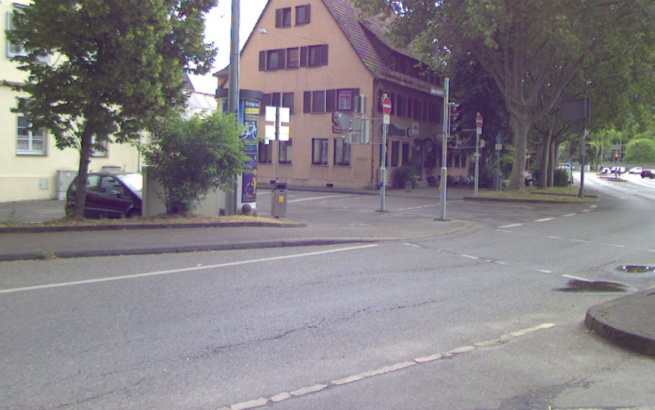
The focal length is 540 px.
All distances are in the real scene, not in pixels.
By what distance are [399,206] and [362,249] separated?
10138mm

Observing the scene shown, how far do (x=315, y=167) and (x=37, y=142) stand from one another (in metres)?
16.6

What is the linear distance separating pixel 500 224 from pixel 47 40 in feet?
37.9

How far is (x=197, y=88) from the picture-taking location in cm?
4726

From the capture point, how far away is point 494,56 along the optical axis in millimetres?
34431

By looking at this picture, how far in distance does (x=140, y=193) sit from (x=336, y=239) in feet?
18.9

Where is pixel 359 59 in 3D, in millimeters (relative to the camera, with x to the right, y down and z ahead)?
(1919, -8356, 32196)

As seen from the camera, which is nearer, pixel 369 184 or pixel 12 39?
pixel 12 39

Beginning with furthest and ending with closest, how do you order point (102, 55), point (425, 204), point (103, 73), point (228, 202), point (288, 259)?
point (425, 204) > point (228, 202) > point (102, 55) > point (103, 73) > point (288, 259)

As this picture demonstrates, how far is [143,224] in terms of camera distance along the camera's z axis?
420 inches

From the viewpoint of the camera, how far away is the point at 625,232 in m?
13.2

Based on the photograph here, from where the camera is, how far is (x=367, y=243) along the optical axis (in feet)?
34.0

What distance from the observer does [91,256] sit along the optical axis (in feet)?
26.5

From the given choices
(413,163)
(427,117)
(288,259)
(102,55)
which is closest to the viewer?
(288,259)

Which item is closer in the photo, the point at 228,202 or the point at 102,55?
the point at 102,55

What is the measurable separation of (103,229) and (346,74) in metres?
24.9

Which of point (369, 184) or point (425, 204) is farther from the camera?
point (369, 184)

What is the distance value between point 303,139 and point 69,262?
27.6 meters

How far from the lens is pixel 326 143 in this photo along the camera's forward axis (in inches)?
1332

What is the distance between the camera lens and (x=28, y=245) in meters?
8.17

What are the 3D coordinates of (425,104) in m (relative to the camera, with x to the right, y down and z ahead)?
(7.12, -7.02, 39.47)

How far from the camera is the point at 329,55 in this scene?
109ft

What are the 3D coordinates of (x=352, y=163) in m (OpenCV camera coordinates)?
(1.55, -2.45, 32.98)
